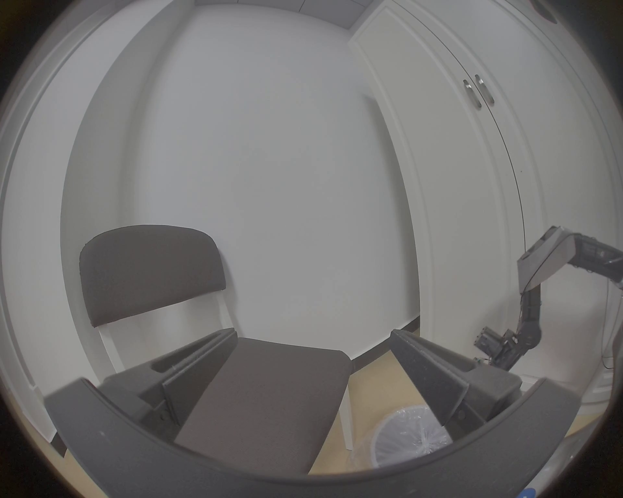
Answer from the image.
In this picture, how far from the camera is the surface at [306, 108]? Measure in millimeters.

645 millimeters.

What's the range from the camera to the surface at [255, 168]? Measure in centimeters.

56.2 centimeters.

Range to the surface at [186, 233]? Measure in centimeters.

40.7 centimeters.

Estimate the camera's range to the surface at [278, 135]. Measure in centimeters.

59.5 centimeters.

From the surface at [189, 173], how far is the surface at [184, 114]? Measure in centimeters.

27.2 centimeters.

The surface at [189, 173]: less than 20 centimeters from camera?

No.

